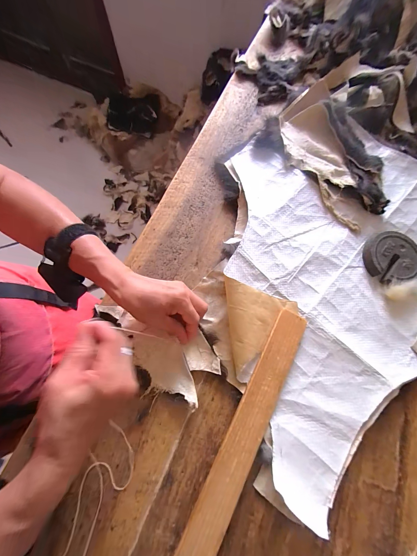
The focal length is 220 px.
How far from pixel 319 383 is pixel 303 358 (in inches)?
1.54

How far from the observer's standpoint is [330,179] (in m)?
0.41

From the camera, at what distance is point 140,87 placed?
4.679ft

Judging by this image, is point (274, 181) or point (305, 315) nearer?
point (305, 315)

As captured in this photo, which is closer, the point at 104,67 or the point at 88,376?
the point at 88,376

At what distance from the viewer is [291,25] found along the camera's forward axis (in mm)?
550

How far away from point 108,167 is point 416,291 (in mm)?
1616

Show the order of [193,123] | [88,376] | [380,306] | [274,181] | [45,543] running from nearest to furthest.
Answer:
1. [88,376]
2. [45,543]
3. [380,306]
4. [274,181]
5. [193,123]

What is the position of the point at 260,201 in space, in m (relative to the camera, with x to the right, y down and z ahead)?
(0.098, -0.139, 0.403)

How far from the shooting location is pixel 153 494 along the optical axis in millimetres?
290

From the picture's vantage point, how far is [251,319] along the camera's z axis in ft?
1.08

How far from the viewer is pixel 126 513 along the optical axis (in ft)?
0.93

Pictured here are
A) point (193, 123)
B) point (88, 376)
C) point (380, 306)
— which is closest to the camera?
point (88, 376)

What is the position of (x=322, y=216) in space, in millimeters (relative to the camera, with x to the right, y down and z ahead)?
(216, -115, 410)

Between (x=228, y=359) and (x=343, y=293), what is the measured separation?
223mm

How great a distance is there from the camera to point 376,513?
11.32 inches

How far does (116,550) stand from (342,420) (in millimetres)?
328

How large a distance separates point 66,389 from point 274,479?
26.5 cm

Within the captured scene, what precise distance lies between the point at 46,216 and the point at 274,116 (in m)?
0.47

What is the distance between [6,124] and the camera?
5.067 ft

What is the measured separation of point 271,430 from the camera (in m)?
0.30

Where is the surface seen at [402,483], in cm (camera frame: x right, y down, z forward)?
(27.2, 28.6, 29.8)
